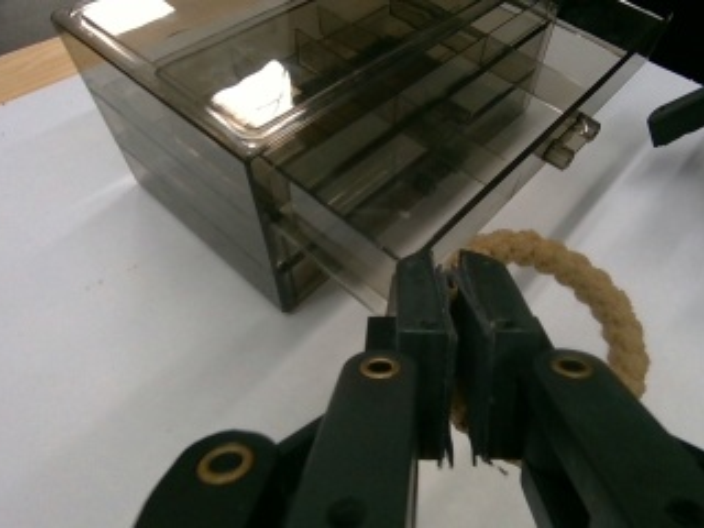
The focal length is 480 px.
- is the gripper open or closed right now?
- pretty much closed
- The smoky compartment box @ (370,133) to the surface at (449,113), how far (inches)? A rough figure will do.
- 3 inches
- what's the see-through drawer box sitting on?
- it's sitting on a white tabletop.
- Is the surface at (5,280) nearer the camera than the smoky compartment box @ (370,133), or is it the reverse?
- The smoky compartment box @ (370,133)
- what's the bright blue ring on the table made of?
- the ring isn't blue, it's tan and looks like rope.
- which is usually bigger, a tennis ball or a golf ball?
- a tennis ball is bigger than a golf ball.
